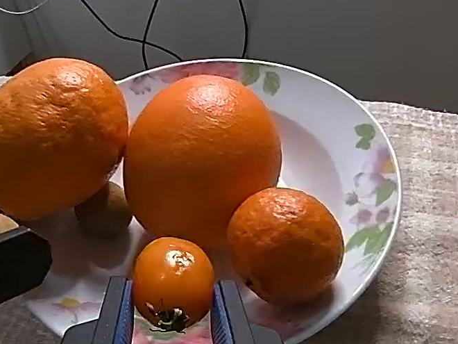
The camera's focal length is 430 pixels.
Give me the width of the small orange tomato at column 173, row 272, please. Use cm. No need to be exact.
roughly 2 cm
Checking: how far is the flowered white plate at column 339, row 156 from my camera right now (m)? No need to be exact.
roughly 0.19 m
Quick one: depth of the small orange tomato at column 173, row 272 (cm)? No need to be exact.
roughly 11 cm
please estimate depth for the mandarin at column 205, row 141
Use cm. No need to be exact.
roughly 15 cm
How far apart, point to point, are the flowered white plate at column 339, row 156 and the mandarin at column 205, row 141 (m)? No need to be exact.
roughly 0.08 m
